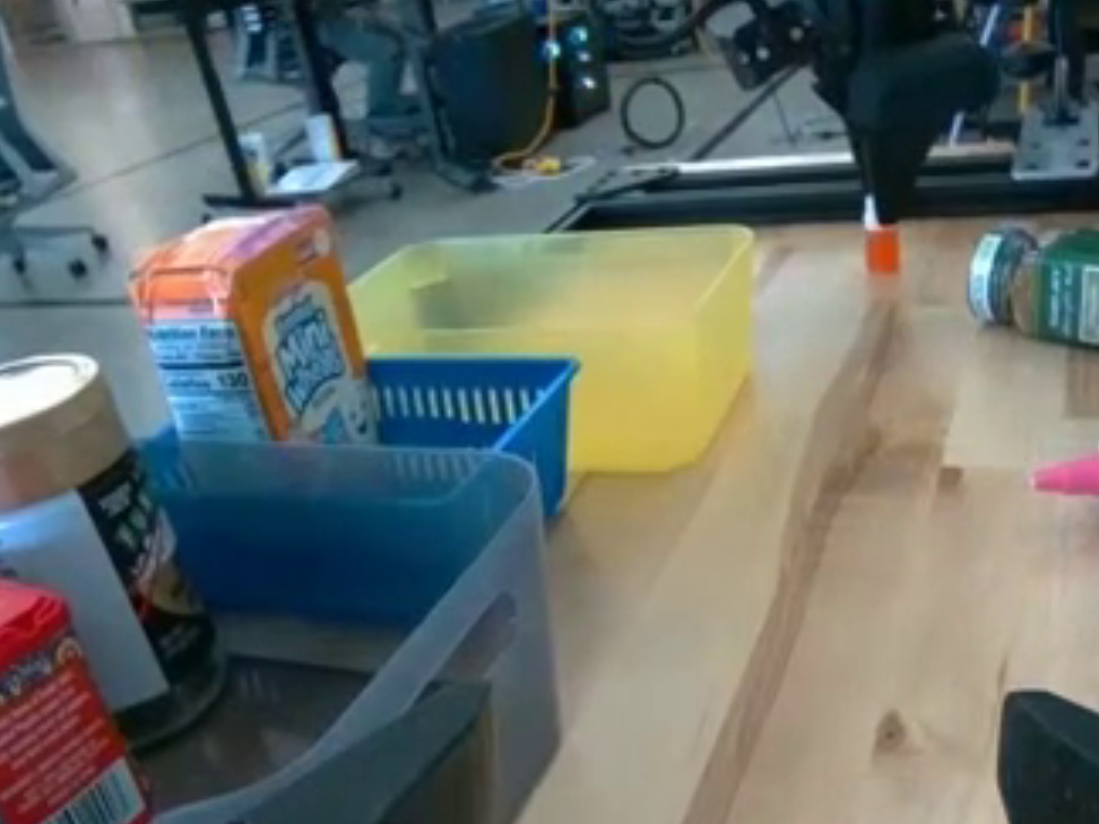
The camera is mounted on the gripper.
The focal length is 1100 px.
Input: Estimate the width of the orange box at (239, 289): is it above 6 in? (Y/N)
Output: N
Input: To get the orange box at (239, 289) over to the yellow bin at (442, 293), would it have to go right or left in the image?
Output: right
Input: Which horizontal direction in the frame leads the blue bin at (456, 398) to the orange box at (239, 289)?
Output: left
